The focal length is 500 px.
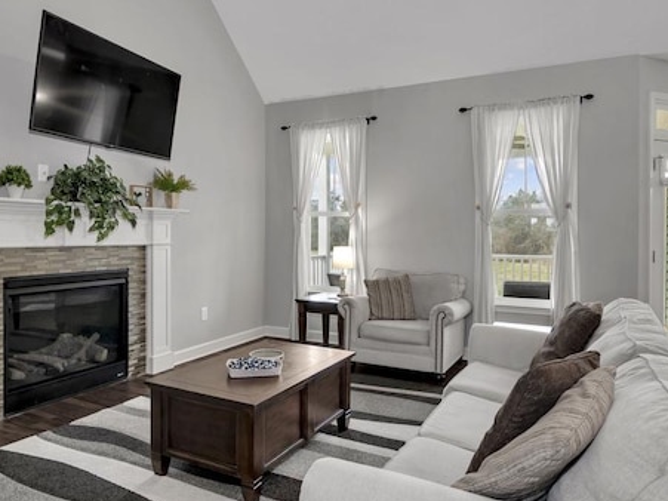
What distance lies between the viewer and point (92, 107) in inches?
141

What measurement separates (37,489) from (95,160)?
2288mm

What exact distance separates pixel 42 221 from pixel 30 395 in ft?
3.88

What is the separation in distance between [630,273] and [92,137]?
4522 mm

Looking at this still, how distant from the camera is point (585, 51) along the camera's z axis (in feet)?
14.0

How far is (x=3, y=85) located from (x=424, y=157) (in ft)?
11.7

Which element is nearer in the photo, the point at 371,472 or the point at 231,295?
the point at 371,472

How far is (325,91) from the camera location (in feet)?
17.6

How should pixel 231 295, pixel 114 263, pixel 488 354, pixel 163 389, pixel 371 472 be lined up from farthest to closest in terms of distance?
pixel 231 295 > pixel 114 263 > pixel 488 354 > pixel 163 389 > pixel 371 472

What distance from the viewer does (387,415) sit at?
3.38 metres

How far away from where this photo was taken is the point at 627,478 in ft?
3.35

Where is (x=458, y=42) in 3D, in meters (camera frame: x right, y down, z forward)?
(1.15, -1.92, 4.51)

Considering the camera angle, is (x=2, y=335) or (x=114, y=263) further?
(x=114, y=263)

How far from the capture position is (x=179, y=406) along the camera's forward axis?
2440mm

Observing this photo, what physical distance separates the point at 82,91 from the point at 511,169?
3.78 m

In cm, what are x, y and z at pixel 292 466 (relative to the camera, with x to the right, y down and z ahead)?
(-22, 113, 264)

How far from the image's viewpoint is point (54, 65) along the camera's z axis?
3.22 meters

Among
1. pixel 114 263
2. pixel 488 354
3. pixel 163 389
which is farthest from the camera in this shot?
pixel 114 263

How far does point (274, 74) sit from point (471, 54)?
6.88 feet

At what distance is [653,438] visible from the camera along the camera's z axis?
1.03 m

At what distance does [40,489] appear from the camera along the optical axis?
2.39 meters

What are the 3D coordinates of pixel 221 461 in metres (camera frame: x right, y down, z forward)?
(-0.52, 0.98, 2.33)

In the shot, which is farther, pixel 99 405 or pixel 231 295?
pixel 231 295
